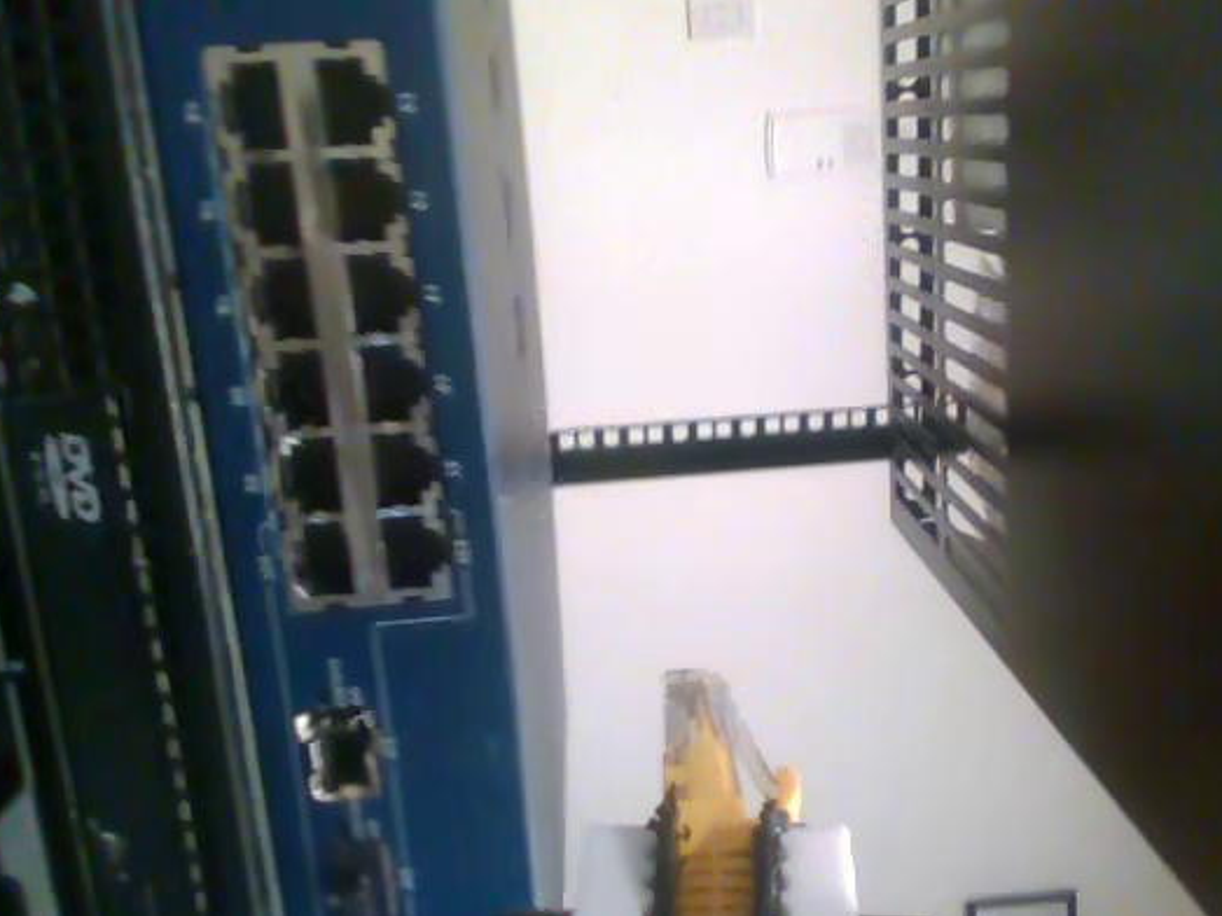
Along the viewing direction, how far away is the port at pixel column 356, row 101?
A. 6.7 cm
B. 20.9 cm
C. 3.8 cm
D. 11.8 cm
B.
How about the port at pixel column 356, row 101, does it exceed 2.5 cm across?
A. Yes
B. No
B.
